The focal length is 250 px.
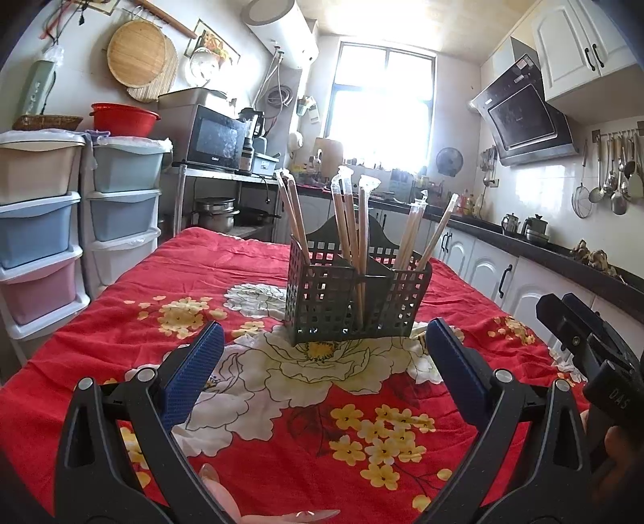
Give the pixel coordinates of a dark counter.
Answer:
[543, 246]

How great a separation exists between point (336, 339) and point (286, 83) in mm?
2450

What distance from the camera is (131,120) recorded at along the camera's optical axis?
55.8 cm

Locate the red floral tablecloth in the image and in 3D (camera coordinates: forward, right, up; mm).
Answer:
(209, 282), at (391, -189, -43)

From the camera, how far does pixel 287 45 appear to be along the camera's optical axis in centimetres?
147.3

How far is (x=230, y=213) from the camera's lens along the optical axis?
1.29m

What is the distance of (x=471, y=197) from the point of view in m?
2.01

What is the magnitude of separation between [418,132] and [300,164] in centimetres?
131.9

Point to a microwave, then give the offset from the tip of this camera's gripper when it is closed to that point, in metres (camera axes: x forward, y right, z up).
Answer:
(213, 136), offset (0.833, -0.494, 0.584)

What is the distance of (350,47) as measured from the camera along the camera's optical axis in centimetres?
218.9

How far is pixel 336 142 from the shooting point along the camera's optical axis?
2.34 meters

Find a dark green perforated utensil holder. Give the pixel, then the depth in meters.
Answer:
(354, 298), 0.288 meters

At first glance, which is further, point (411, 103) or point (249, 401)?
point (411, 103)

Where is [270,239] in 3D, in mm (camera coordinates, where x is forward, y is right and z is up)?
(2064, -430, 148)

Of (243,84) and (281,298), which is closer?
(281,298)

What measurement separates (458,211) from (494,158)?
2.170 ft

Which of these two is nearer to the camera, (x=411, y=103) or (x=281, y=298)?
(x=281, y=298)

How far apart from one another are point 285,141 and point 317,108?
583 millimetres

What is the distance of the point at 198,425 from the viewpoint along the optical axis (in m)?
0.14

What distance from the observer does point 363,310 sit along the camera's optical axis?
0.30 metres

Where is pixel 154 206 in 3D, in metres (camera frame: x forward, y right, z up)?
(0.787, -0.641, 0.193)
